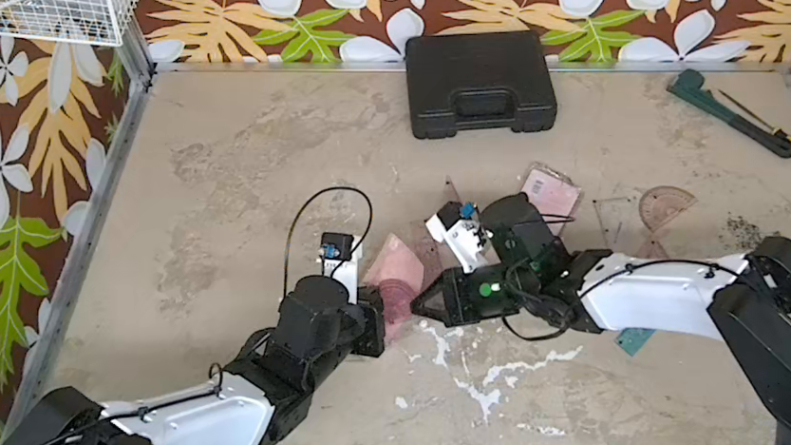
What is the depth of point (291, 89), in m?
1.208
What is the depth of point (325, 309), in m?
0.687
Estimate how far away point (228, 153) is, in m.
1.112
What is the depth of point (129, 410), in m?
0.506
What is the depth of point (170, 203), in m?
1.069
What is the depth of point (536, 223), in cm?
74.9
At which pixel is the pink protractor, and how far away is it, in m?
(658, 204), 1.053 m
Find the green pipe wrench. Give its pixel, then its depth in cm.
(687, 84), 119.5 cm
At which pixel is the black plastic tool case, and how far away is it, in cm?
(455, 80), 117.1 cm
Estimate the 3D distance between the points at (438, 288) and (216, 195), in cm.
40.7
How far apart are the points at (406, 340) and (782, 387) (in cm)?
50.7
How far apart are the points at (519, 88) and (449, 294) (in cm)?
42.5
